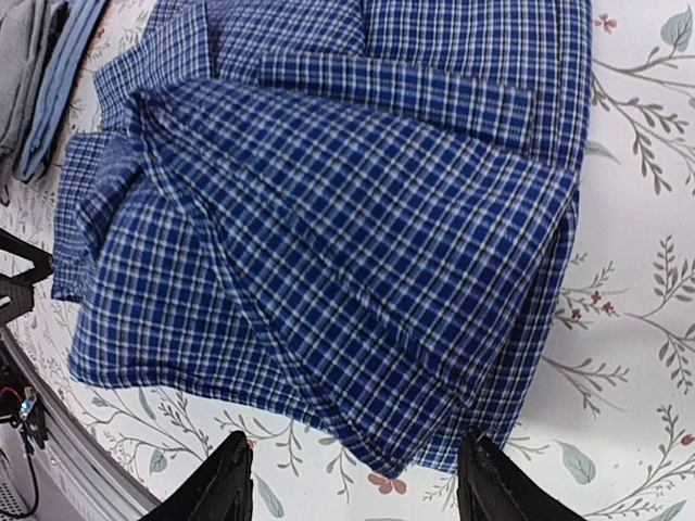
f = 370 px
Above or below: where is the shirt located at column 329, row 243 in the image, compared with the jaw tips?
above

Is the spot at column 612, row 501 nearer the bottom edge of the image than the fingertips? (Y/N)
Y

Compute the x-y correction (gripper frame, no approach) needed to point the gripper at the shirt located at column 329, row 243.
0.007 meters to the left; 0.047 meters up

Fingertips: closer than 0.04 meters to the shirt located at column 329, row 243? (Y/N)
N

